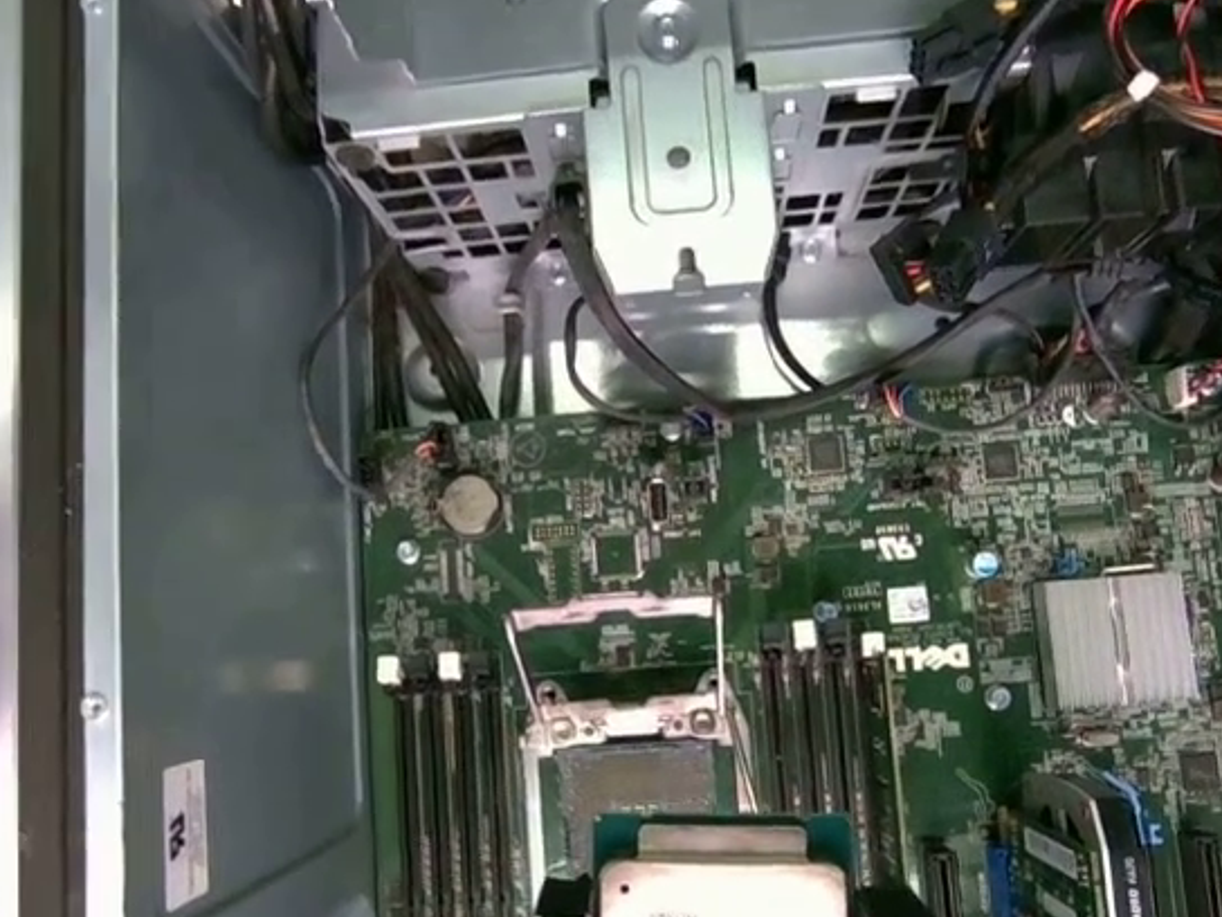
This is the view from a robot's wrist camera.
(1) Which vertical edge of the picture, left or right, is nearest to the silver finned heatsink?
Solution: right
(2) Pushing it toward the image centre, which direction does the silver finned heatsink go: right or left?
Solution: left
